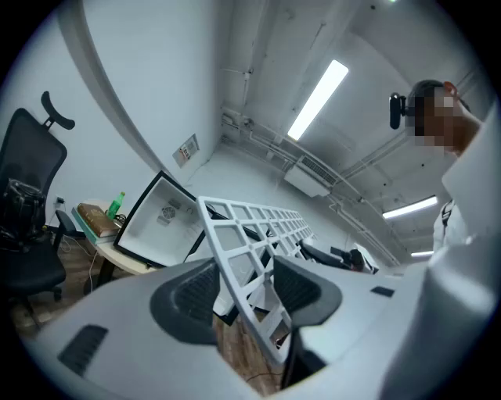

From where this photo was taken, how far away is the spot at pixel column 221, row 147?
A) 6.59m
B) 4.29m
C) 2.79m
C
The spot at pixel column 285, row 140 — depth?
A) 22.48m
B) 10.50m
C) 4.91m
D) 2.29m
D
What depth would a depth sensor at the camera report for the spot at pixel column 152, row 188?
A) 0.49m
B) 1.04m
A
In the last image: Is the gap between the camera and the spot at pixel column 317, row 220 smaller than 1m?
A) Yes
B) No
B
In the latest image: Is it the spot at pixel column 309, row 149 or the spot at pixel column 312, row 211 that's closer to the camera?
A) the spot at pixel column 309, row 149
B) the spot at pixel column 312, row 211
A
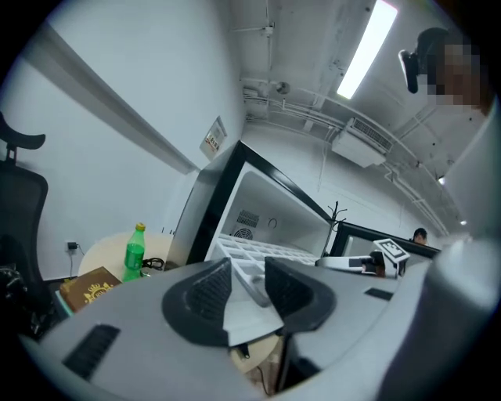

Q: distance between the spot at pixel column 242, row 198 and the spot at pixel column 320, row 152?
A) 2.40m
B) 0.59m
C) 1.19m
A
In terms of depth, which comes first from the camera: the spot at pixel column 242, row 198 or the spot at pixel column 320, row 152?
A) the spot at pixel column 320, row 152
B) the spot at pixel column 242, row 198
B
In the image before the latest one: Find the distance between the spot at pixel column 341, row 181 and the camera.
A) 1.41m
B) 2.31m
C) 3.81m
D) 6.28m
B
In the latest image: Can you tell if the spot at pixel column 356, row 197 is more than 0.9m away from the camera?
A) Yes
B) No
A
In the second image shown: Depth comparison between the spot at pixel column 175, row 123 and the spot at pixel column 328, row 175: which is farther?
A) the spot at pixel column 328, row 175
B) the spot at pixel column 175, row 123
A
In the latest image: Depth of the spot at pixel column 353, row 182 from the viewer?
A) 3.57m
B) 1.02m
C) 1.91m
C
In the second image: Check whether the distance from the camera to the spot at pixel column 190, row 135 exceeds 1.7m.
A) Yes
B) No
B
